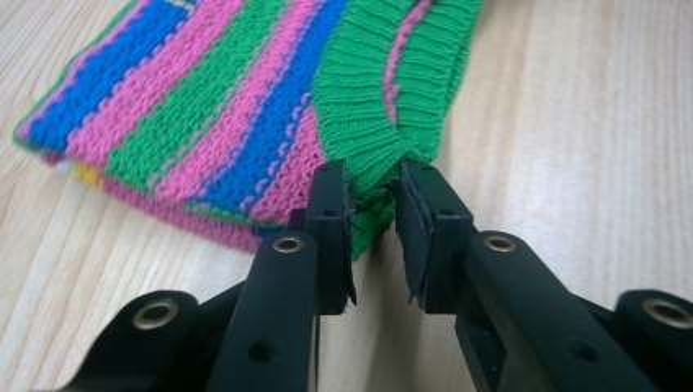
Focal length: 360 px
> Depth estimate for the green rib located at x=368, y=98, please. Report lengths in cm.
11.2 cm
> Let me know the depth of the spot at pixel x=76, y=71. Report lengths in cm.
11.7 cm
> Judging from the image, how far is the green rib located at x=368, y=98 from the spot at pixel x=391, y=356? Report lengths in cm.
7.7 cm
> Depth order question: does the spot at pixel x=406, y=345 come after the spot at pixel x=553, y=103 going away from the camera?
No
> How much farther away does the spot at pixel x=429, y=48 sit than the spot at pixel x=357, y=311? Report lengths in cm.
2.7 cm
